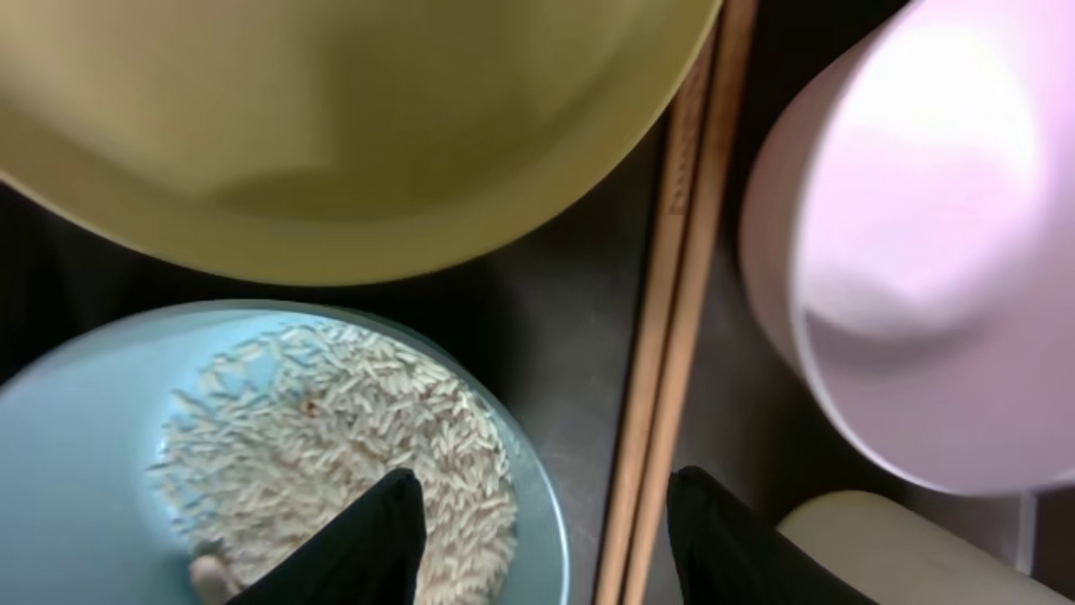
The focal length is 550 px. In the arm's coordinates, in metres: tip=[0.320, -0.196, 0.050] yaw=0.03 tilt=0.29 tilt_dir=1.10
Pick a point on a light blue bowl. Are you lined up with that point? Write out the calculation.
Light blue bowl: at (94, 552)
Where the gripper would land: (508, 384)
Error right in the image ≈ -0.098 m
Error up in the image ≈ -0.031 m
Image right, in the arm's axes = (cos(yaw), sin(yaw)) = (cos(0.03), sin(0.03)) = (1.000, 0.030)
Image up, in the arm's axes = (-sin(yaw), cos(yaw)) = (-0.030, 1.000)
Move = error right * image right + error up * image up = -0.098 * (1.000, 0.030) + (-0.031) * (-0.030, 1.000) = (-0.097, -0.034) m
Goal = tip + move = (0.320, -0.196) + (-0.097, -0.034) = (0.223, -0.230) m
Distance to move = sqrt((-0.097)^2 + (-0.034)^2) = 0.103 m
Lined up (within 0.02 m)? 0.103 >= 0.02, so no
